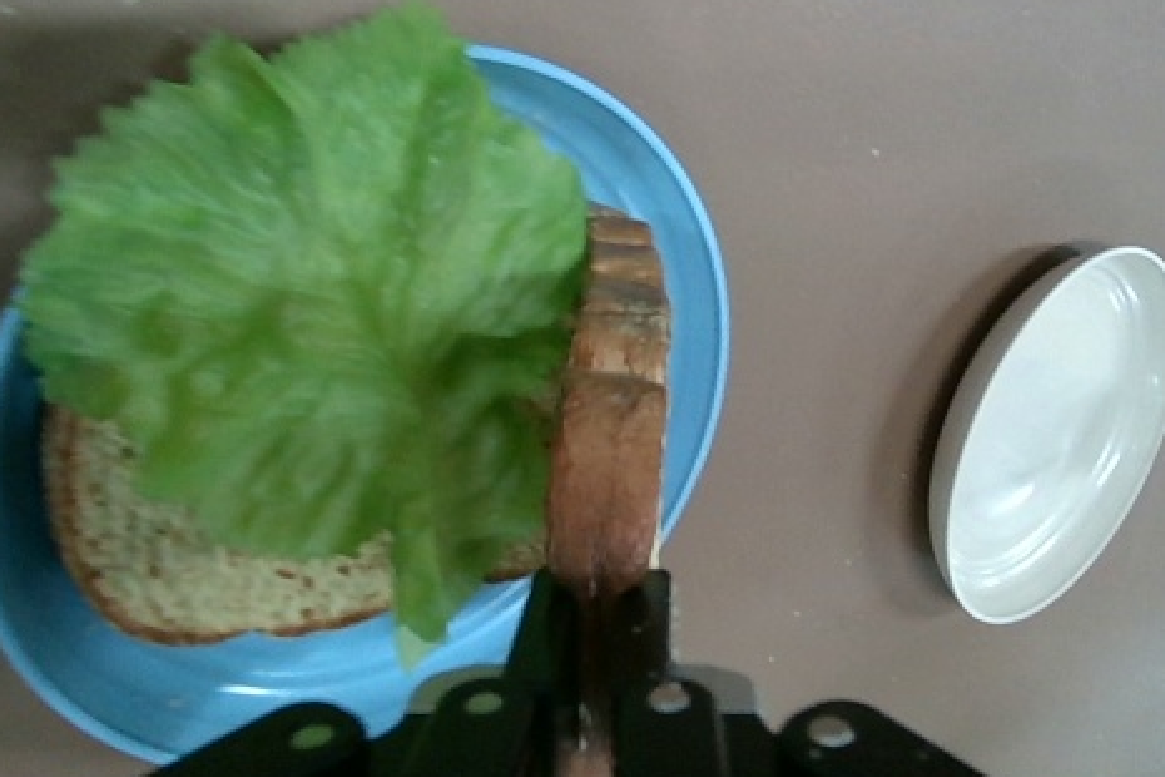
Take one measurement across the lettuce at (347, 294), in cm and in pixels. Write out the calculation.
Actual size ≈ 11.6 cm
Endpoints: (156, 497), (513, 120)
Size in the image = √((513 − 156)² + (497 − 120)²) = 519 px
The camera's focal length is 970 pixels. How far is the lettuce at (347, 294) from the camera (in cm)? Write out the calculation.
Depth = focal length × actual size ÷ size in the image = 970 × 11.6 ÷ 519 = 21.7 cm
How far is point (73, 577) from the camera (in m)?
0.219
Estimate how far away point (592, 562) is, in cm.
15.0
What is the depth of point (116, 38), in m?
0.209
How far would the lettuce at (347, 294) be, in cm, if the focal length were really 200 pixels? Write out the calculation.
Depth = focal length × actual size ÷ size in the image = 200 × 11.6 ÷ 519 = 4.5 cm
